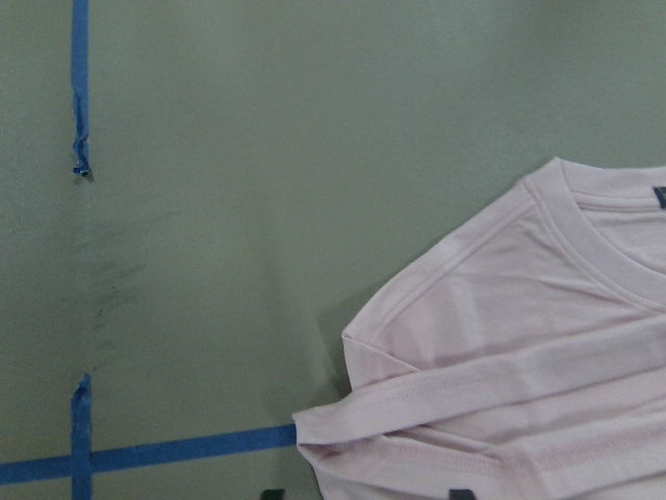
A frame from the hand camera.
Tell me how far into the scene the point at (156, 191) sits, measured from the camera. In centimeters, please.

I'd estimate 28.5 cm.

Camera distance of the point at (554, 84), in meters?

Close to 0.306 m.

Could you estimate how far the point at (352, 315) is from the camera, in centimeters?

The point at (352, 315) sits about 26.7 cm away.

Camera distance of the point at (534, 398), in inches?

10.1 in from the camera.

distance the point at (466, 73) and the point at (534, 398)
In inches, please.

roughly 7.8 in

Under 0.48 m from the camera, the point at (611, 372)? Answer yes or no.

Yes.

